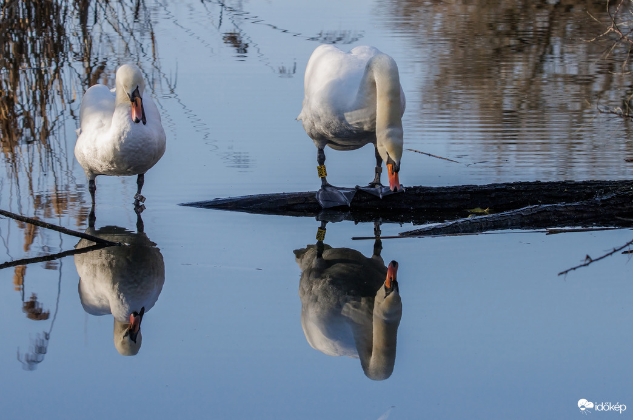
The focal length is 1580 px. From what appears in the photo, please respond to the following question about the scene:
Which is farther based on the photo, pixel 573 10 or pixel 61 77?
pixel 573 10

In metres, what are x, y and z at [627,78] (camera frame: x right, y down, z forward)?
(3.85, -1.63, 19.59)

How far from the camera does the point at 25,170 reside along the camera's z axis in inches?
506

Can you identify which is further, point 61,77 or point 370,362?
point 61,77

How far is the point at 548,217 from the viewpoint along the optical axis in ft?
32.6

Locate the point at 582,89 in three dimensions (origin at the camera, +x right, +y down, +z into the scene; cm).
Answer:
(310, -140, 1844)

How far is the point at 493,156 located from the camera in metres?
13.5

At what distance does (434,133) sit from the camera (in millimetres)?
14836

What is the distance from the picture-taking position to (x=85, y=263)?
29.6ft

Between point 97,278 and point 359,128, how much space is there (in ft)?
8.90

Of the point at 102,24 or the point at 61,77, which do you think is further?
the point at 102,24

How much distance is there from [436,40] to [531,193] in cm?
1426

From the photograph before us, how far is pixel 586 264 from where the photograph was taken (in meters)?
8.77

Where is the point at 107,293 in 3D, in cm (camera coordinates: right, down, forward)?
(-108, 43, 818)

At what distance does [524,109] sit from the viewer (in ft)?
54.6

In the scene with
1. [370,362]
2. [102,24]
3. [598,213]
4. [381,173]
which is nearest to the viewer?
[370,362]

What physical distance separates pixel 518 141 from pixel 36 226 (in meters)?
5.49

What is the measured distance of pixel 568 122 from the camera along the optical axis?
614 inches

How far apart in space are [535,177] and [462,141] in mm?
2079

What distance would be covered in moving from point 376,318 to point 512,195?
3.52 metres

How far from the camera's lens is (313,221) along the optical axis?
10.9 meters

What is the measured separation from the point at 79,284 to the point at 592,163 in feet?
18.9

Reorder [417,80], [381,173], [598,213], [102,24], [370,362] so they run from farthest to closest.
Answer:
1. [102,24]
2. [417,80]
3. [381,173]
4. [598,213]
5. [370,362]
